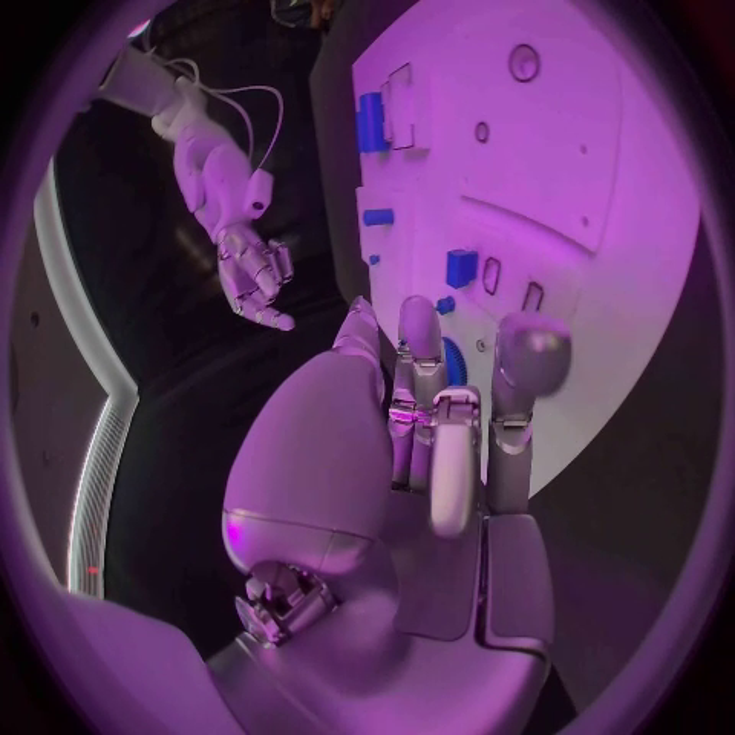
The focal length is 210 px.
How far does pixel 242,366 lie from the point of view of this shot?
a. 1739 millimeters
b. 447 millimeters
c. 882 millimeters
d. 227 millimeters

c.

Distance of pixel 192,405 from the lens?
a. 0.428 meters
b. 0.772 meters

b.

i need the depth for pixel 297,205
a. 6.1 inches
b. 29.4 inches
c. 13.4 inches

b.

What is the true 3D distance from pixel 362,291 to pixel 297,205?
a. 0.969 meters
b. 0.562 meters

b.

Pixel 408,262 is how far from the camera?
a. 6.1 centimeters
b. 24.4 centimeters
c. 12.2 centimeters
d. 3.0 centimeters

b.

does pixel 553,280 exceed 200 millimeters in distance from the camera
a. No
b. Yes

a.

